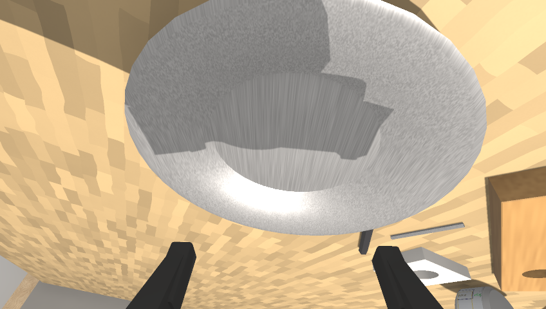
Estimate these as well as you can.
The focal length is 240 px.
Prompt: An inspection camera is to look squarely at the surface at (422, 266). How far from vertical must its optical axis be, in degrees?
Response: 0

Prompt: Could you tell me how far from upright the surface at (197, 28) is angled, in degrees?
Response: 63

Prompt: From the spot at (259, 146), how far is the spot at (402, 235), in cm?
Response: 16

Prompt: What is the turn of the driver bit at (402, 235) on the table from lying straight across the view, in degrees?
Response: 44

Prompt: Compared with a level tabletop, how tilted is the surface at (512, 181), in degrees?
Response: 90

